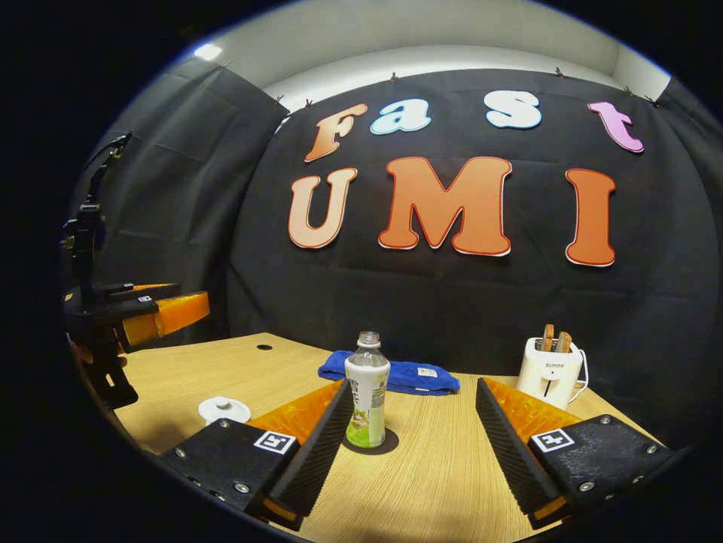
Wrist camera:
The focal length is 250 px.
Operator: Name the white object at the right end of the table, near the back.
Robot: A toaster with bread in it
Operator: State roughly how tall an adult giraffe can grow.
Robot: An adult giraffe can grow to about 5.5 metres tall.
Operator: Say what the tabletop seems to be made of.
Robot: Light-coloured wood or wood laminate
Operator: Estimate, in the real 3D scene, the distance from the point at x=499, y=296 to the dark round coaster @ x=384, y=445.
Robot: approx. 450 mm
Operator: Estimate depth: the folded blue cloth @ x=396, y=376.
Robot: approx. 512 mm
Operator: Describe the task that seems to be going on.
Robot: Picking up or placing a bottle
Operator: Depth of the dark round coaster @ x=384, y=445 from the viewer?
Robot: approx. 283 mm
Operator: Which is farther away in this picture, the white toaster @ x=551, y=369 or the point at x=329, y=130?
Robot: the point at x=329, y=130
